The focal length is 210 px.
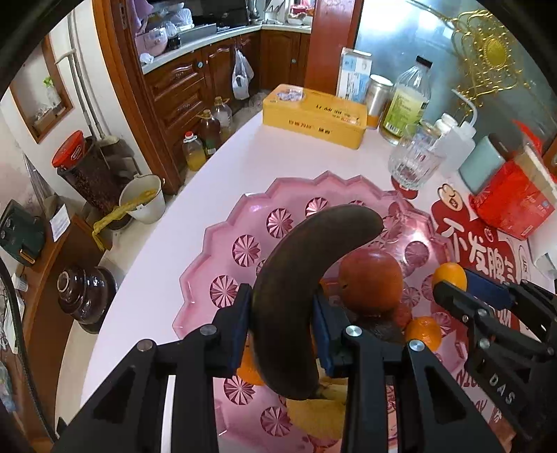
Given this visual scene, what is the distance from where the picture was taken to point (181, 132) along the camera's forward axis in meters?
1.054

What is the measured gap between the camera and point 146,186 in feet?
3.329

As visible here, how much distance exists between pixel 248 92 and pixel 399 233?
174.4 centimetres

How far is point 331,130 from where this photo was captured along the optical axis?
1.050 feet

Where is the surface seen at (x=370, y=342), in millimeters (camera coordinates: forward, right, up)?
(72, 37, -42)

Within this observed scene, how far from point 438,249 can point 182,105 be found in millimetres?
1300

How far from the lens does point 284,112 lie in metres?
0.321

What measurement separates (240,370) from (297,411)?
5.2 centimetres

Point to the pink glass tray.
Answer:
(223, 230)

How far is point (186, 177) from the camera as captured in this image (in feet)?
4.007

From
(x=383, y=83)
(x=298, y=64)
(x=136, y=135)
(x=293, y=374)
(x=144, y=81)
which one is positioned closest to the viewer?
(x=293, y=374)

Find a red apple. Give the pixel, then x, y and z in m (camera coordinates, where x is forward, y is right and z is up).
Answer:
(371,282), at (0.167, 0.080, -0.040)

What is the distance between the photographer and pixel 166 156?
3.180 feet

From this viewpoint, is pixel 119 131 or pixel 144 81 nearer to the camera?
pixel 144 81

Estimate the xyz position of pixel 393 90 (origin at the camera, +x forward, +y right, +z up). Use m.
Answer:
(0.285, 0.215, 0.270)

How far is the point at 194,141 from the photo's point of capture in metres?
1.104

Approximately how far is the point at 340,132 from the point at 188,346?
0.356 metres

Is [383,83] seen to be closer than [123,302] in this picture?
No

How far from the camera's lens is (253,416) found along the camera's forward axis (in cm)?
12.0
